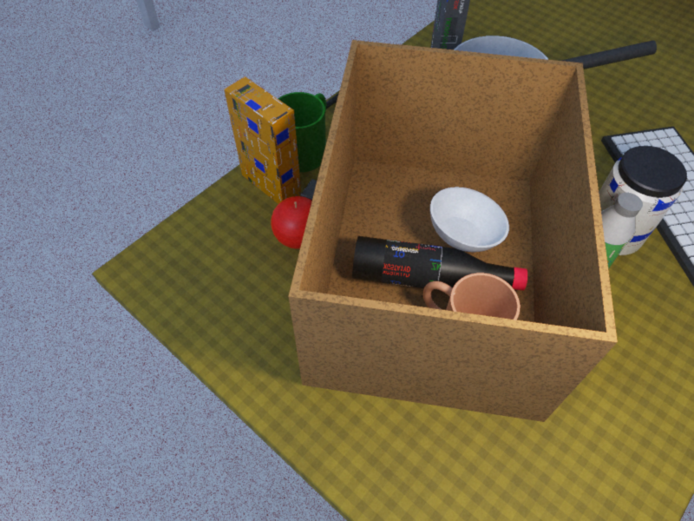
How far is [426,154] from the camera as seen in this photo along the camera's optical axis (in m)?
0.888

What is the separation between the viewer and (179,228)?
33.36 inches

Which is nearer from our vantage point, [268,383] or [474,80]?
[268,383]

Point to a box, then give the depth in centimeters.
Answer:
[265, 139], 77.0 centimeters

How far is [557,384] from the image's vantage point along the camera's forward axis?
59.4 cm

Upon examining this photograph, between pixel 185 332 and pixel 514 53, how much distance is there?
0.716m

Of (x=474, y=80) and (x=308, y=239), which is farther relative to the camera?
(x=474, y=80)

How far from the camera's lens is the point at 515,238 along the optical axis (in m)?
0.838

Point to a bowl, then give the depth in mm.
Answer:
(468,220), 807 mm

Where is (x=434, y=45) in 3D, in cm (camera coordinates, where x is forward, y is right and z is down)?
(103.1, 15.9, -39.3)

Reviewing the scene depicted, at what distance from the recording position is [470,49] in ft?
3.194

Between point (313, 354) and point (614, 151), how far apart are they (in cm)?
62.9

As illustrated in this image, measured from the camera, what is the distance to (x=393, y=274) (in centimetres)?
75.1

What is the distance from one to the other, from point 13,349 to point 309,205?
1.192 meters

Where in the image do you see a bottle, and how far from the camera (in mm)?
[423, 264], 743 mm

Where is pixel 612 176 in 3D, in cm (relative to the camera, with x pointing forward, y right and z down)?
(75.5, 35.5, -11.2)

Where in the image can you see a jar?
(647, 183)

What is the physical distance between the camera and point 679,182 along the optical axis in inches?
28.20

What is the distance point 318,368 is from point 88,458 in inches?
39.79

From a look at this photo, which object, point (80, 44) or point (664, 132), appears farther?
point (80, 44)

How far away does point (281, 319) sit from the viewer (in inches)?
30.03
